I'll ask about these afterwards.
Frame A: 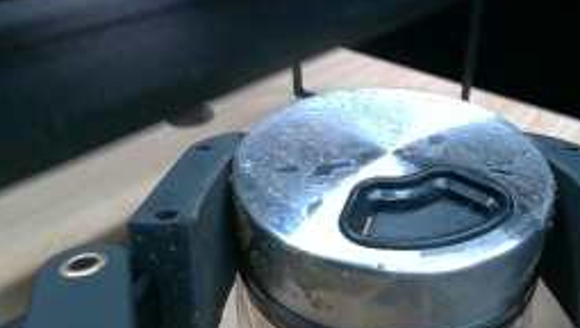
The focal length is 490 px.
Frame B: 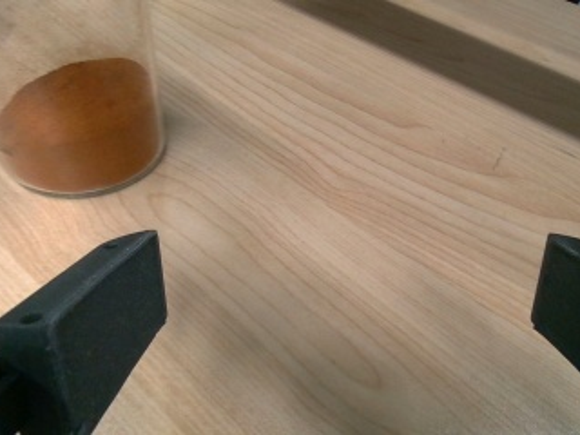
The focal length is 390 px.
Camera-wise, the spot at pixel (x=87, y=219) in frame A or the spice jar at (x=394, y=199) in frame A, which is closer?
spice jar at (x=394, y=199) in frame A

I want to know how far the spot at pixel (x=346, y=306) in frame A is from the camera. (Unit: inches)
2.8

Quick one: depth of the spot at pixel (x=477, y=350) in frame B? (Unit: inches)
5.5

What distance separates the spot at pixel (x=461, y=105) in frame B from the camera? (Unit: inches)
9.9

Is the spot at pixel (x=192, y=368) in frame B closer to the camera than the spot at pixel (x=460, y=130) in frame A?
No.

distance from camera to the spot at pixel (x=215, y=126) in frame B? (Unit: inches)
8.0

